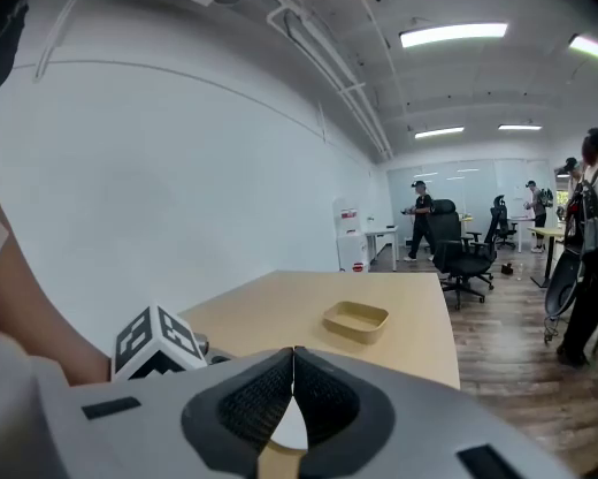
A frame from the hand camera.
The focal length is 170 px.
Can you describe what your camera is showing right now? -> A gripper with dark textured fingers faces a light wooden table holding a shallow tan tray, in a white-walled room with office chairs and several people in the background.
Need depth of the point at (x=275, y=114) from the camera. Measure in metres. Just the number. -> 1.35
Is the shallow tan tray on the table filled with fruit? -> No, it looks empty.
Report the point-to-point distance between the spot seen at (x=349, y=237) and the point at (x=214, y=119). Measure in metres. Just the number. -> 1.73
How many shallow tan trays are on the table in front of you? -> One.
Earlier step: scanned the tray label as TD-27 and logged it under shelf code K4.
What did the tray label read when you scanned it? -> TD-27.
